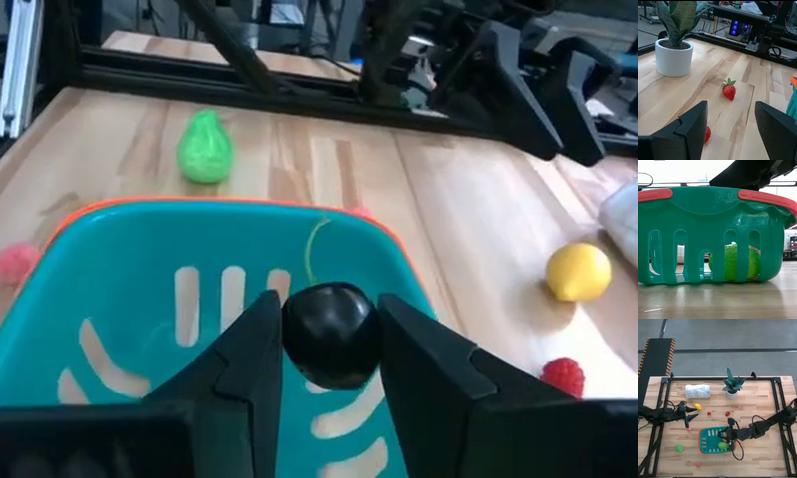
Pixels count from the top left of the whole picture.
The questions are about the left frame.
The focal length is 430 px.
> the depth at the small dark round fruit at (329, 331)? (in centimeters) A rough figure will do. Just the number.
10
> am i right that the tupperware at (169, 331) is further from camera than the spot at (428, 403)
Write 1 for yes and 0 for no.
1
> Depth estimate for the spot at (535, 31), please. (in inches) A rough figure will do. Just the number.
10
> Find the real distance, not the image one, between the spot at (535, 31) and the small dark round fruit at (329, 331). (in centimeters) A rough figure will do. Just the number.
25
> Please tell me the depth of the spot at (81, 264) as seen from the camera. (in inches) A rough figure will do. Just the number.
8
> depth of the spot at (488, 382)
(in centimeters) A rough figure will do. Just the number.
7
